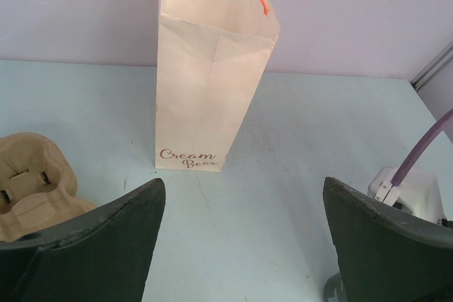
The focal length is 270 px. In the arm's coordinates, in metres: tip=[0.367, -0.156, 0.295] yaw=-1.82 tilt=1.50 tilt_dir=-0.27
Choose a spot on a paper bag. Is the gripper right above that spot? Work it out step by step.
Paper bag: at (218, 34)
Going straight down, the gripper lands at: (193, 278)
Offset right in the image ≈ -0.020 m (as if seen from straight overhead; perspective puts the point's pixel right of the landing spot)
Offset up in the image ≈ 0.172 m
Image right, in the arm's axes = (cos(yaw), sin(yaw)) = (cos(-1.82), sin(-1.82)) = (-0.247, -0.969)
Image up, in the arm's axes = (-sin(yaw), cos(yaw)) = (0.969, -0.247)
Move = offset right * image right + offset up * image up = -0.020 * (-0.247, -0.969) + 0.172 * (0.969, -0.247) = (0.172, -0.023) m
Target = tip + move = (0.367, -0.156) + (0.172, -0.023) = (0.539, -0.179) m
Distance to move = sqrt(0.172^2 + (-0.023)^2) = 0.174 m
Lined up (within 0.02 m)? 0.174 >= 0.02, so no
